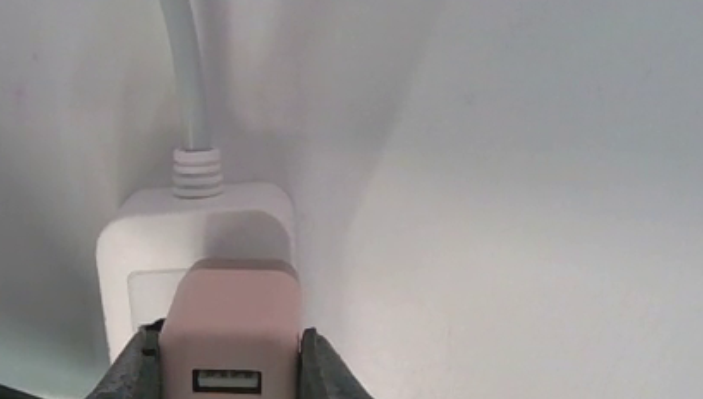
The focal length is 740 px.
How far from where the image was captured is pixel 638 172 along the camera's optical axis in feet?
0.672

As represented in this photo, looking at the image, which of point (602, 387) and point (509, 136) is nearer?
point (509, 136)

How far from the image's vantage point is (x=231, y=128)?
19.1cm

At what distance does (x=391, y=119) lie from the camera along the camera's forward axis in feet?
0.639

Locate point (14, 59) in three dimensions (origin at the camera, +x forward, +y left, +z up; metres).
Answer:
(0.181, 0.086, 0.036)

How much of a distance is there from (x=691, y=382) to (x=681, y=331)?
0.017 m

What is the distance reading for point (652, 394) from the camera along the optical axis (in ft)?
0.726

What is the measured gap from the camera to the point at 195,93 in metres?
0.184

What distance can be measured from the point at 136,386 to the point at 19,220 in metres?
0.105

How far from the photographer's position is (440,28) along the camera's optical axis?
19.1cm

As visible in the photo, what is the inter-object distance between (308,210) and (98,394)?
0.103 m

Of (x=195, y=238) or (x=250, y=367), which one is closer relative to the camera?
(x=250, y=367)

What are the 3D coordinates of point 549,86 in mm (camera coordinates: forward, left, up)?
(197, -48, 28)

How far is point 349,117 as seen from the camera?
19.4 cm

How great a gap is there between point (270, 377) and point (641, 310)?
0.417ft

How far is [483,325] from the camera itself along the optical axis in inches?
8.32

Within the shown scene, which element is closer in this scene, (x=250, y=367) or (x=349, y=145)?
(x=250, y=367)
